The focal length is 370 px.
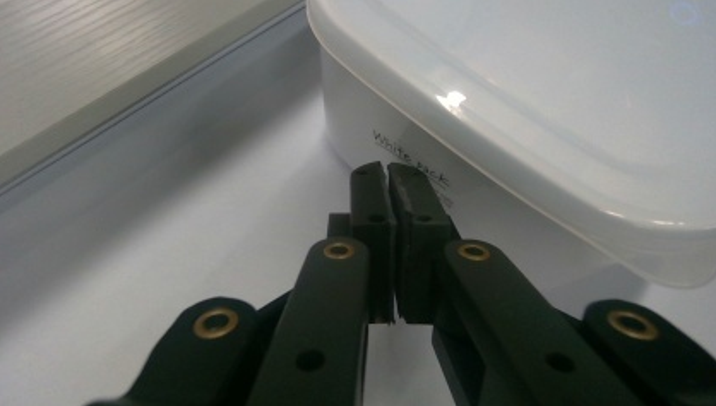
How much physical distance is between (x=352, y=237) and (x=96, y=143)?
0.380 ft

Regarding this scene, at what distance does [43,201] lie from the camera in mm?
129

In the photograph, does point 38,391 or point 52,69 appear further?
point 52,69

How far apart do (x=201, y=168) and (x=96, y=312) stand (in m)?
0.057

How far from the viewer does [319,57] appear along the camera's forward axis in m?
0.166

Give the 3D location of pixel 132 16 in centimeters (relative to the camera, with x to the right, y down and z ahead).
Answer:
(-9.2, -7.6, 15.1)

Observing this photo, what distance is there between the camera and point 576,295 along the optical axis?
0.112 meters

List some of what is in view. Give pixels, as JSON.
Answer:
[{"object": "container", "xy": [554, 101]}]

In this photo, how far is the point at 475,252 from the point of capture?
0.259ft

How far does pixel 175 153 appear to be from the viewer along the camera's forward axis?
140 millimetres

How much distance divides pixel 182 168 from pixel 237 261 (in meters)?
0.043

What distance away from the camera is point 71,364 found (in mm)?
107

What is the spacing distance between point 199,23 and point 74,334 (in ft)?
0.398

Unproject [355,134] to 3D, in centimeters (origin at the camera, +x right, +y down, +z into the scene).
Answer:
(-0.1, -2.2, 12.0)

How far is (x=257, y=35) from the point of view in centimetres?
16.8

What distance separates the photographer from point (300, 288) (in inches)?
2.65

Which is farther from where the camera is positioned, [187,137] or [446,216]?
[187,137]

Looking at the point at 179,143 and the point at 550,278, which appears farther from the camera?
the point at 179,143
